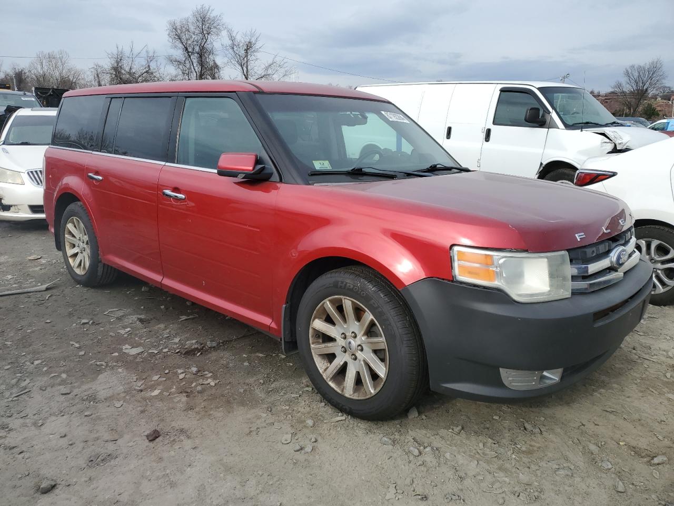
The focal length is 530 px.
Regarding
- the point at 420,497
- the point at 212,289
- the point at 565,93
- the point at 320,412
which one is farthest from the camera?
the point at 565,93

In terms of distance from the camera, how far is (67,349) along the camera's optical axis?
3.79 m

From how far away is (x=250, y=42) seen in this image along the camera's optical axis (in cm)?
4247

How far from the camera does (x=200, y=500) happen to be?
89.4 inches

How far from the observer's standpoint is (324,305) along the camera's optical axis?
2.88 m

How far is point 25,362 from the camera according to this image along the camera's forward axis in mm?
3582

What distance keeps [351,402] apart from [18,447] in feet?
5.48

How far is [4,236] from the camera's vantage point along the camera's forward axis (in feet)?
24.8

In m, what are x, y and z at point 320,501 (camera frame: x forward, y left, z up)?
(2.28, 0.07, -1.06)

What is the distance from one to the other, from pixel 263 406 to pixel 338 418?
1.45ft

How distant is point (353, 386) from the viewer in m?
2.83

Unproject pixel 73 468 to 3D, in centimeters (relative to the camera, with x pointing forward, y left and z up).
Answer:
(248, 122, -100)

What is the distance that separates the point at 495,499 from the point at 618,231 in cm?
153

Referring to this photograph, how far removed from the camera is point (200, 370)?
3.46m

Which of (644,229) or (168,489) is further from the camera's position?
(644,229)

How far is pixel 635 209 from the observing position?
448cm

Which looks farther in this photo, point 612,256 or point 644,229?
point 644,229

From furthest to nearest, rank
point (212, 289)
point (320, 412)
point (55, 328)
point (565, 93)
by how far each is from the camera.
point (565, 93) > point (55, 328) > point (212, 289) > point (320, 412)

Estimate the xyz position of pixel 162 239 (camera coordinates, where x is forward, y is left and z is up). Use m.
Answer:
(3.80, 1.24, 0.10)

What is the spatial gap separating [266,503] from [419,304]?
1079mm

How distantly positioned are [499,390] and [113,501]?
5.74ft

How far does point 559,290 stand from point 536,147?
562cm

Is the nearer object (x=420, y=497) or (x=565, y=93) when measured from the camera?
(x=420, y=497)
